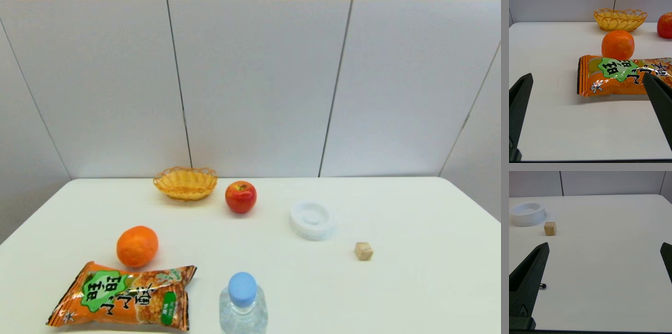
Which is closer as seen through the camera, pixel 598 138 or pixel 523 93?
pixel 523 93

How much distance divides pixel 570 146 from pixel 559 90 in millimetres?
117

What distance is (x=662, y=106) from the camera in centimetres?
9.8

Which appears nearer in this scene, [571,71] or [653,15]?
[571,71]

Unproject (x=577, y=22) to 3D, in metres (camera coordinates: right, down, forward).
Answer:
(-0.056, -0.243, 0.597)

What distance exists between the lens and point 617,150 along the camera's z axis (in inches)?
8.00

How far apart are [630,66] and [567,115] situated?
0.14 metres

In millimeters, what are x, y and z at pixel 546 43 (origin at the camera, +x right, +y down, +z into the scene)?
(-136, -116, 438)

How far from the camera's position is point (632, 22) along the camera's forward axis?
0.49 meters

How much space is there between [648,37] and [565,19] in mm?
323

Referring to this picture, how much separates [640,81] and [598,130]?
0.367 feet

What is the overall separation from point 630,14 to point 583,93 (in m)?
0.45

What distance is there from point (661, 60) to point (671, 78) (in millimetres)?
48

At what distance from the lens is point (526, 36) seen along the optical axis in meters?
0.47

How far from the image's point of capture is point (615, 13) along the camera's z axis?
561 mm

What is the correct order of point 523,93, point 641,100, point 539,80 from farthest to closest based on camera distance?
point 539,80 → point 641,100 → point 523,93

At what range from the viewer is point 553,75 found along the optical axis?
0.32 meters

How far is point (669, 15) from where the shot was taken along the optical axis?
1.536 feet

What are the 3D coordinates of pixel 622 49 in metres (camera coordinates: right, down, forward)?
(0.068, -0.069, 0.322)

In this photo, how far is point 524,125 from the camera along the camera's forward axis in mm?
222

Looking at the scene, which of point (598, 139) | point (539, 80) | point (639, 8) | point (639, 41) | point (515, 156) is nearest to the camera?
point (515, 156)

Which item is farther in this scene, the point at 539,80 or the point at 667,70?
the point at 539,80

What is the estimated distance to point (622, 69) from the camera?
0.27 m
